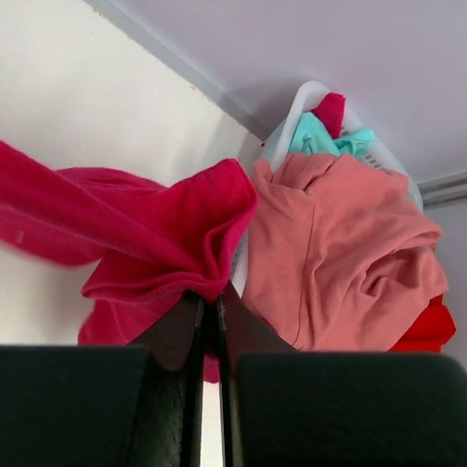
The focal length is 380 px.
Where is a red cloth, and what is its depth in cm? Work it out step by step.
Location: (329, 111)
Edges: (323, 123), (344, 106)
Size in pixels = sqrt((344 - 323)^2 + (123 - 106)^2) = 27 px
Real size ≈ 2.9 cm
Distance from the camera = focal length * real size / size in pixels = 380 * 2.9 / 27 = 40.8 cm
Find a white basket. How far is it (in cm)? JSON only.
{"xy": [309, 94], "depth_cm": 42.2}
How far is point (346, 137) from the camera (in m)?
0.463
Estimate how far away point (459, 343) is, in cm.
43.5
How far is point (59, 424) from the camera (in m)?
0.030
